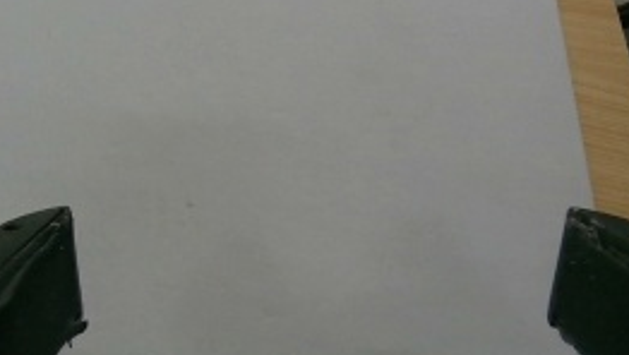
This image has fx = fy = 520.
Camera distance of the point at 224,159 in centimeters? 15.6
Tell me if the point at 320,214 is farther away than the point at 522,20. No
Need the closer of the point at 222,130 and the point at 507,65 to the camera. point at 222,130
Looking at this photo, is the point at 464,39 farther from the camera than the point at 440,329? Yes
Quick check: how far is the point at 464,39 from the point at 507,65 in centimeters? 1.9
